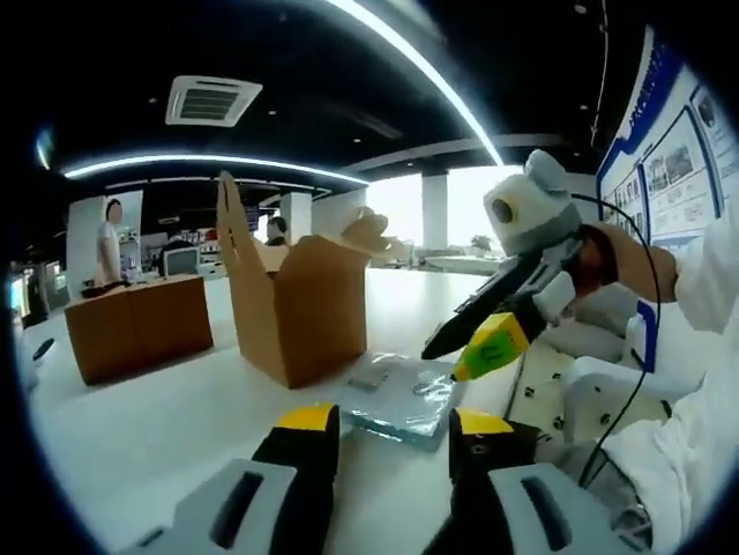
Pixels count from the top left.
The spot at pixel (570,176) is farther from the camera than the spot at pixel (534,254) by 283 centimetres.
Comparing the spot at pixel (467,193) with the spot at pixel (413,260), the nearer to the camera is the spot at pixel (467,193).
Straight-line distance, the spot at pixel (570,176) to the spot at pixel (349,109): 381 centimetres.
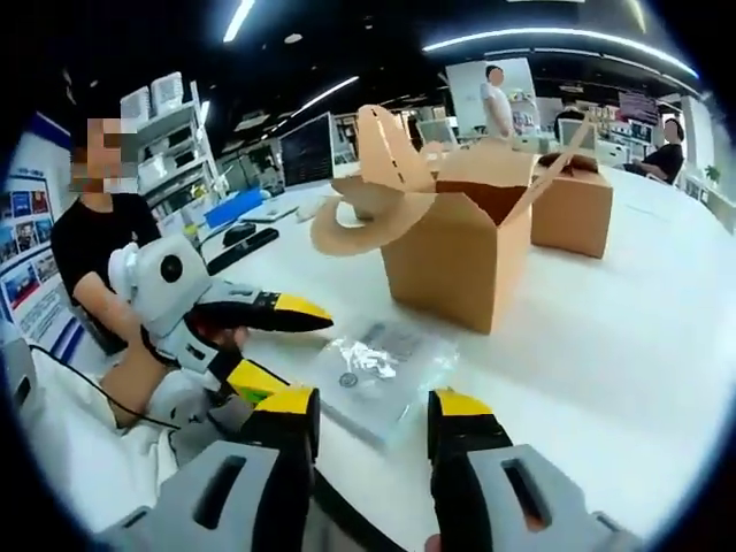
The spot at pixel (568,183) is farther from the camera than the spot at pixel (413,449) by 6 centimetres.
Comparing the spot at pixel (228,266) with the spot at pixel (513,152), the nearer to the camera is the spot at pixel (513,152).
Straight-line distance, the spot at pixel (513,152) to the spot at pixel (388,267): 16 centimetres.
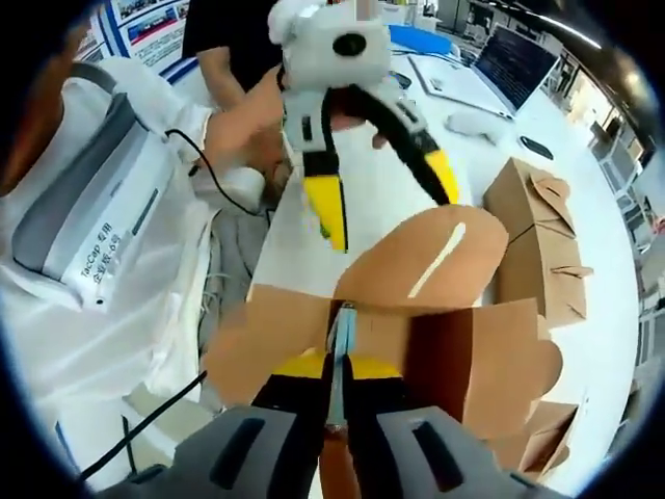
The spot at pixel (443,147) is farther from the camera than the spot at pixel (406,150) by 15 centimetres.
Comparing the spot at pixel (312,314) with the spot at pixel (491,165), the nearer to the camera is the spot at pixel (312,314).
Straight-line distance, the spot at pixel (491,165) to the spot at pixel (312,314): 37 centimetres.
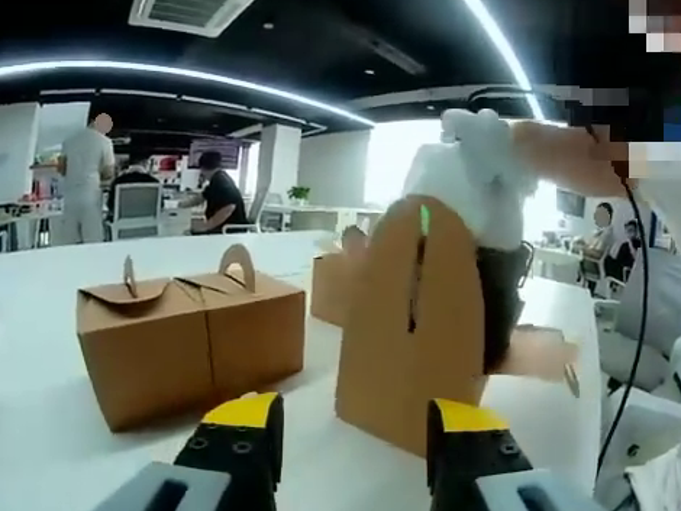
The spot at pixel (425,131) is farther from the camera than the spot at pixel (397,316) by 463 centimetres.
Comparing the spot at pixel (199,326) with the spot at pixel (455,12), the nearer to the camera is the spot at pixel (199,326).
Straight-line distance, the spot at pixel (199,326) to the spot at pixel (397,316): 14 centimetres.
